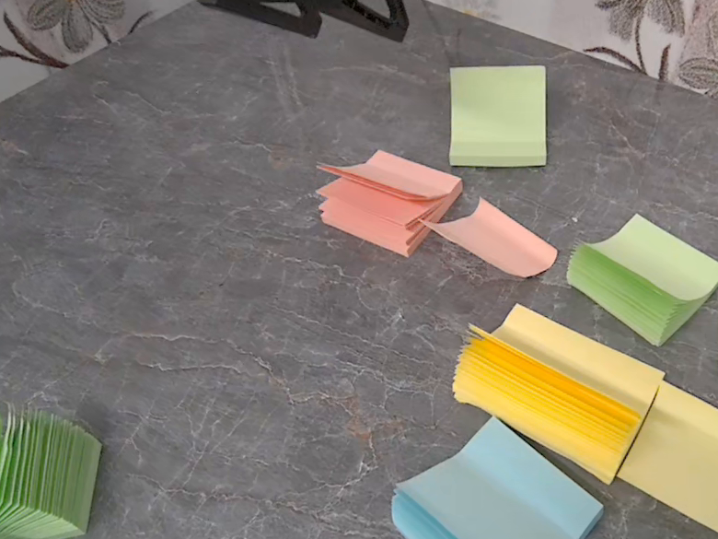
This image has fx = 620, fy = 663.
Report the depth difference of the curled salmon page located at 496,237 with respect to pixel 603,369.
1) 86 centimeters 2) 10 centimeters 3) 42 centimeters 4) 21 centimeters

2) 10 centimeters

The desk located at 71,346 — depth?
1) 14 centimeters 2) 26 centimeters 3) 47 centimeters 4) 85 centimeters

3) 47 centimeters

I want to know how far the desk located at 71,346 is from the curled salmon page located at 496,237.
1) 30 centimeters 2) 15 centimeters

1) 30 centimeters

